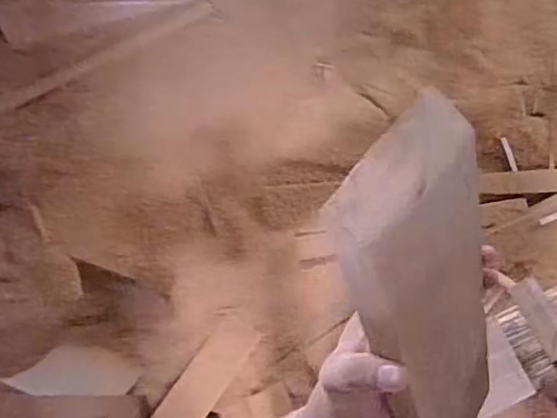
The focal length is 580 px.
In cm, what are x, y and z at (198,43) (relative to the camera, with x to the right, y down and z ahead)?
(-20.7, -48.7, 195.9)

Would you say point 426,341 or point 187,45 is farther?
point 187,45

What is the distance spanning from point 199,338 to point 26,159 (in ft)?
2.372

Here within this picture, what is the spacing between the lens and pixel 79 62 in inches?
76.23

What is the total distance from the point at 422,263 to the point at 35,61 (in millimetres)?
1823

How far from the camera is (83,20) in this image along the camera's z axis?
191.7 centimetres

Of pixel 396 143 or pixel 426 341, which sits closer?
pixel 396 143

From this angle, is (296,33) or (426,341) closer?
(426,341)

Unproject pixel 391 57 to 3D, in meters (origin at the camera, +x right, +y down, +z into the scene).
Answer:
(0.349, -0.435, 1.733)

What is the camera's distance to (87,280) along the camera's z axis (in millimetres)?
1714

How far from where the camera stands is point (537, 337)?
683 millimetres

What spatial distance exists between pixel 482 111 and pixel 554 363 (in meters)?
1.020

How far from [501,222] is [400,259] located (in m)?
1.352

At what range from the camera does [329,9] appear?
1.864 m

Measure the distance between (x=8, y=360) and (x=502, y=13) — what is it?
66.46 inches

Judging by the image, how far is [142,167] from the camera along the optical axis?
202.0 cm

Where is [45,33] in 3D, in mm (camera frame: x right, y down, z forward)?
(-608, -471, 1921)

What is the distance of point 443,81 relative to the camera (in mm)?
1645

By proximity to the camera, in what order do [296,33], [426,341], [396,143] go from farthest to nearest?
[296,33], [426,341], [396,143]

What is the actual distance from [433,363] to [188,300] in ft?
4.421

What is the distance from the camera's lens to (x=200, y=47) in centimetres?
196.4

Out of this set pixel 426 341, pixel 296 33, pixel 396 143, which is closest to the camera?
pixel 396 143

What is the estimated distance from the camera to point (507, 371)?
2.210 ft
